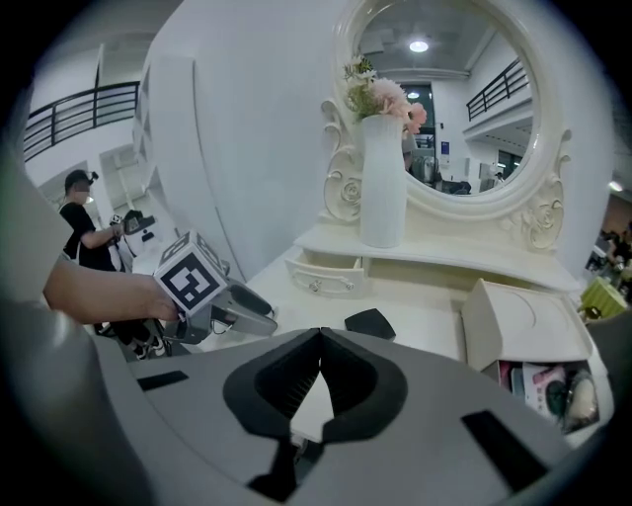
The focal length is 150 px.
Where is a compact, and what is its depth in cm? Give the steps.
Position in the image: (370, 323)
Edges: (349, 316), (391, 326)
Size in the image = √((391 − 349)² + (326 − 316)²) = 43 px
Real size ≈ 6.9 cm
Depth = focal length × real size / size in the image = 150 × 6.9 / 43 = 24.1 cm
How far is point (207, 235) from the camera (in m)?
0.73
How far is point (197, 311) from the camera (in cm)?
14.6
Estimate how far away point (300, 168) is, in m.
0.40
